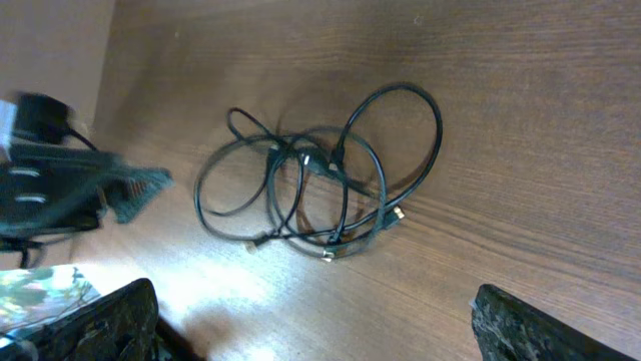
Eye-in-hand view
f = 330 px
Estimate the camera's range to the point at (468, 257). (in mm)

306mm or so.

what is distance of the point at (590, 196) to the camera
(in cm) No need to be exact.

I'd estimate 26cm.

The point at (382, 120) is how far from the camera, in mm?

Depth: 373mm.

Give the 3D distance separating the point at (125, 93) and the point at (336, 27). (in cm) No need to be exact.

About 62cm, straight-line.

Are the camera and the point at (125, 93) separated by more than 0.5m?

yes

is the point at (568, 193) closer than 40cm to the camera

yes

